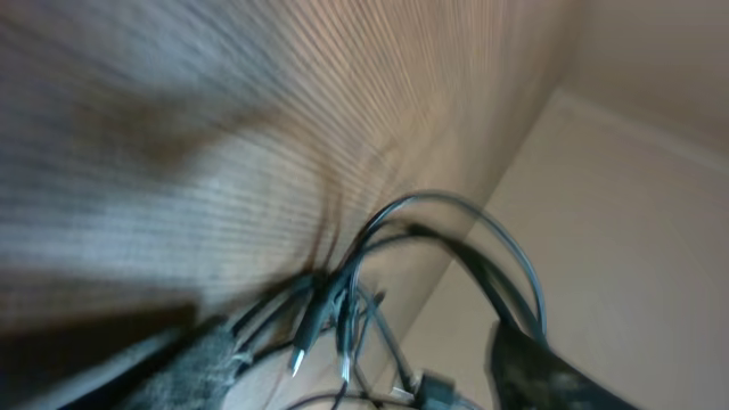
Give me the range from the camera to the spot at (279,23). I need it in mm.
70mm
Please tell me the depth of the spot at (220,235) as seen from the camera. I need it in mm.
88mm
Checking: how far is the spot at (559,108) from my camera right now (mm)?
721mm
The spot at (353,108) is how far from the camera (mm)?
110mm
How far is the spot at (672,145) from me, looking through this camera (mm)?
655mm
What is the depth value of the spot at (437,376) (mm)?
724mm
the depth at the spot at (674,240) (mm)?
638mm
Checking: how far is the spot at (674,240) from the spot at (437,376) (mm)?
491mm
